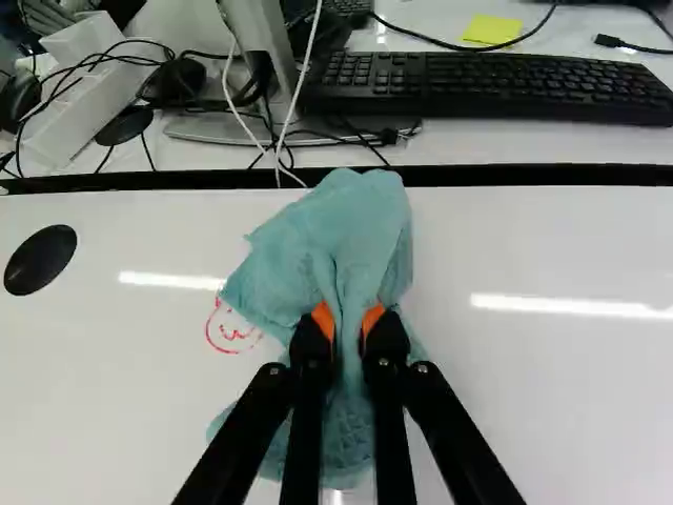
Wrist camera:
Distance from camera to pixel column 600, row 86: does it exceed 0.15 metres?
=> yes
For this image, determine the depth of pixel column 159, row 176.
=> I'd estimate 31.2 centimetres.
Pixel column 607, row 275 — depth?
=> Looks like 21.1 centimetres.
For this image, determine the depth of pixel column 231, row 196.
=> Estimated at 28.9 centimetres.
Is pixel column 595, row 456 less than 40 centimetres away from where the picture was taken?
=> yes
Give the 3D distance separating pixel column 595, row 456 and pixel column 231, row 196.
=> It comes to 38.3 centimetres.
